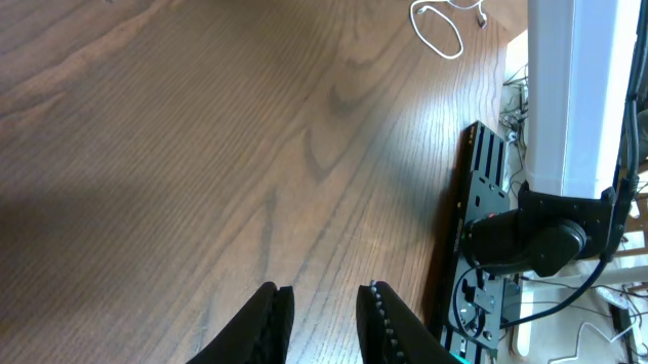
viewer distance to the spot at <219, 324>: 254 mm.
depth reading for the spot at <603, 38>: 208 mm.
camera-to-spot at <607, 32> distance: 206 mm.
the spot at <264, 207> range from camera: 305 mm.
